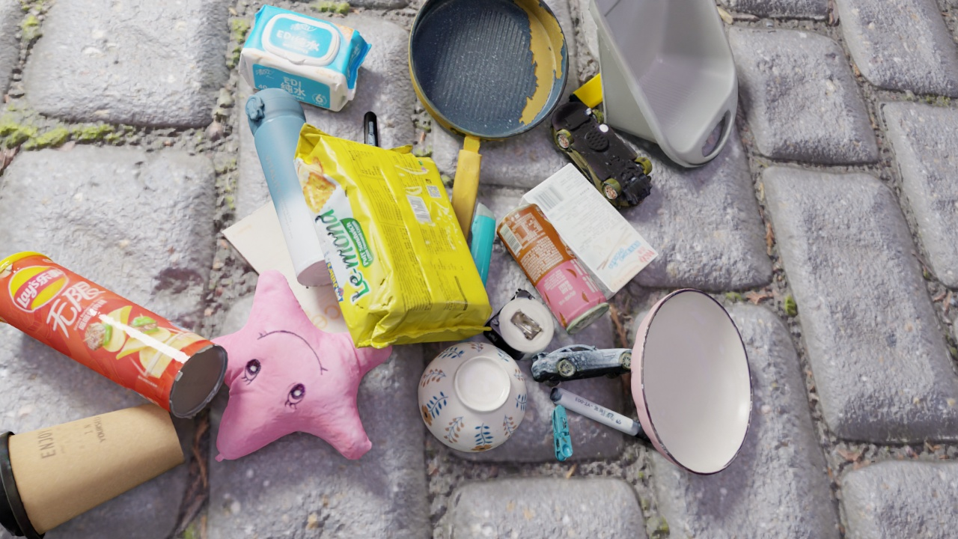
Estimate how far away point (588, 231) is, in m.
0.800
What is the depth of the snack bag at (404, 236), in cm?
69.1
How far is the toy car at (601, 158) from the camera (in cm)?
85.4
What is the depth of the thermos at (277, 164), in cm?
72.7
